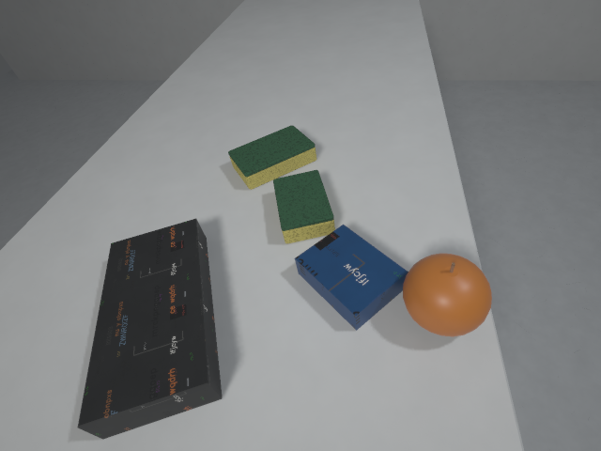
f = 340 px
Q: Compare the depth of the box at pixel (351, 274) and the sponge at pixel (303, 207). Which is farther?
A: The sponge
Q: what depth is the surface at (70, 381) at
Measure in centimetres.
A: 33.3 cm
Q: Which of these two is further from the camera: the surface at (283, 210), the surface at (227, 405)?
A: The surface at (283, 210)
